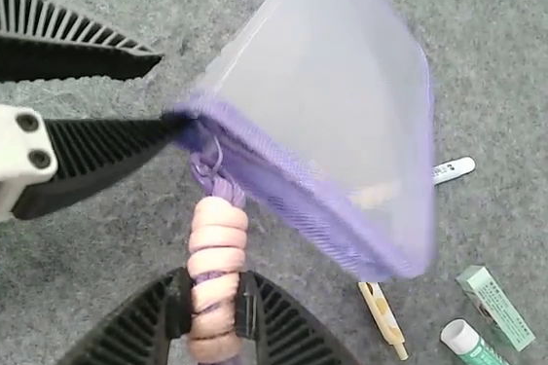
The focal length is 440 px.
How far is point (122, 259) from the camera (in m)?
0.277
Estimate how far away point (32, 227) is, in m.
0.273
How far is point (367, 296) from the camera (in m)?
0.287
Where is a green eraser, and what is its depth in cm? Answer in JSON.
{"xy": [494, 306], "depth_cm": 29.2}
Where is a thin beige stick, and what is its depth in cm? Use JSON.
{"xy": [383, 319], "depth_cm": 28.6}
